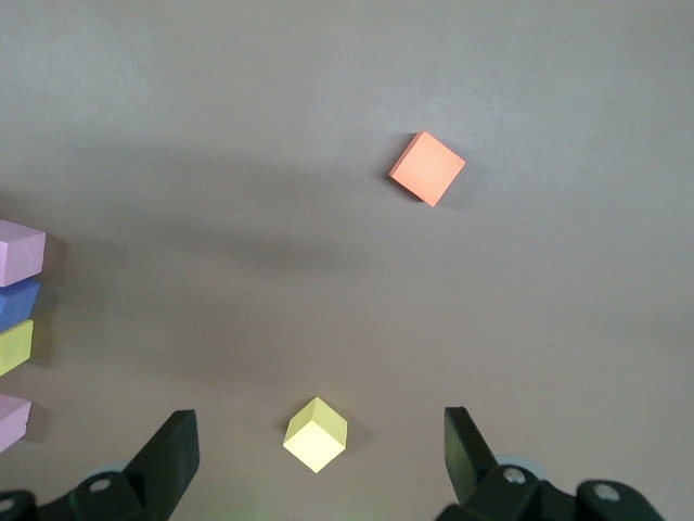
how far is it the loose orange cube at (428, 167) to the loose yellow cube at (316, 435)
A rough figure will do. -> 0.38 meters
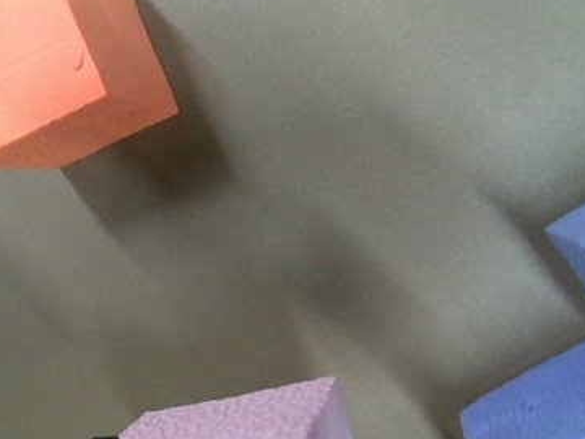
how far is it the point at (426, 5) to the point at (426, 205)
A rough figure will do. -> 0.07 meters
